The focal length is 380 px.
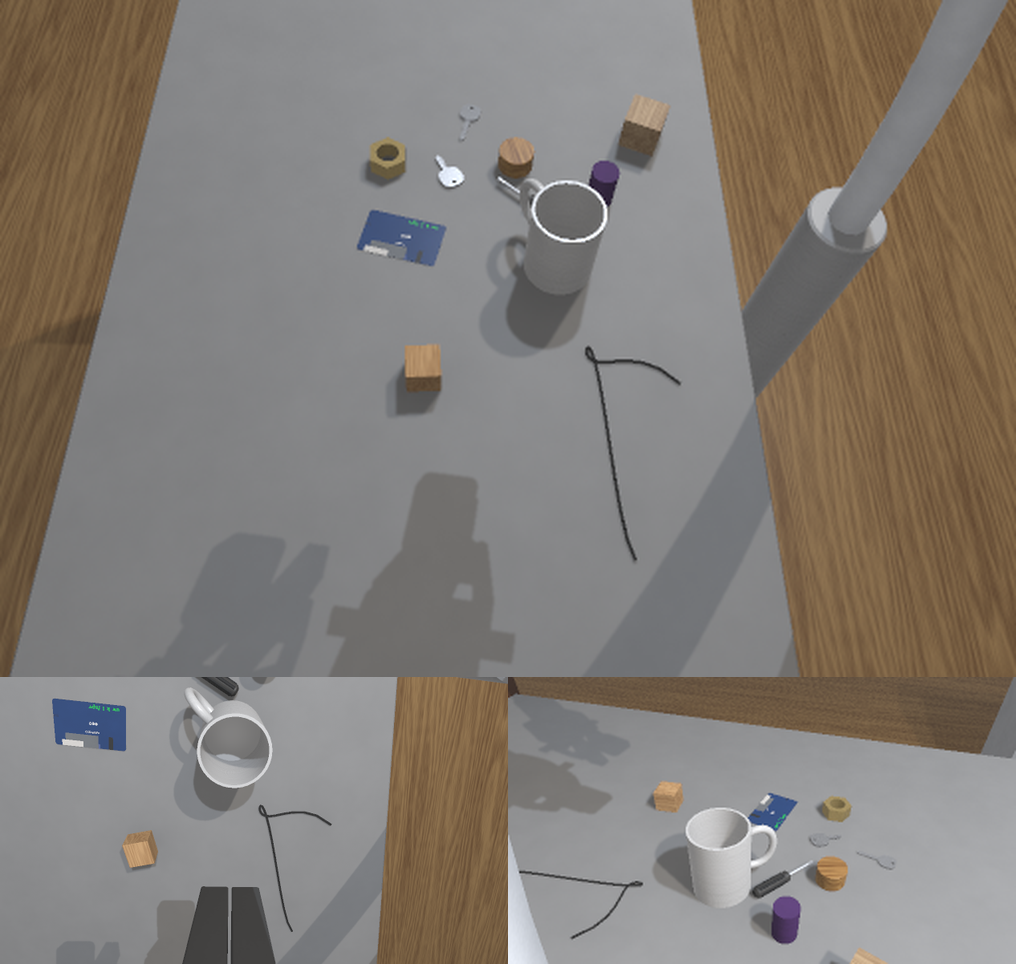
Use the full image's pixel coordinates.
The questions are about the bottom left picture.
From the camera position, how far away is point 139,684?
43.6 centimetres

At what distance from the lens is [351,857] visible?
0.555 m

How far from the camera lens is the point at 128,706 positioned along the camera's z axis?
17.51 inches

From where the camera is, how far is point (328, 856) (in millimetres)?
551

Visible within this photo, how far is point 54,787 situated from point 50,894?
0.567 ft

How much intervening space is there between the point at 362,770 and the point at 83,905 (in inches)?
17.37

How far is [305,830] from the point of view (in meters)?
0.531

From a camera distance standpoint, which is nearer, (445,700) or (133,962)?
(133,962)

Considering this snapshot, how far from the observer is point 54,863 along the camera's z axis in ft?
1.710

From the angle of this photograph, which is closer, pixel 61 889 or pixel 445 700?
pixel 61 889

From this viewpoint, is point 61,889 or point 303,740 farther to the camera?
point 61,889

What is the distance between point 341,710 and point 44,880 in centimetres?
46.6

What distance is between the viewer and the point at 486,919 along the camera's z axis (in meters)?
1.776

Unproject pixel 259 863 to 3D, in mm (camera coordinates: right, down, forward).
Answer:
(7, 62, 547)

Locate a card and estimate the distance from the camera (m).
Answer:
(89, 724), 0.448 m

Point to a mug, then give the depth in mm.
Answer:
[230,741], 468 mm

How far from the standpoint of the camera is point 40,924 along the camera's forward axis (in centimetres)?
56.2

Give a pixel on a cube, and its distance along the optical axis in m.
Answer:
(140,849), 0.485 m

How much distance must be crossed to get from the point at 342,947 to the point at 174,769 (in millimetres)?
390

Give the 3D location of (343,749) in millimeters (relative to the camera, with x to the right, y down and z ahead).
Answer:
(111, -88, 489)
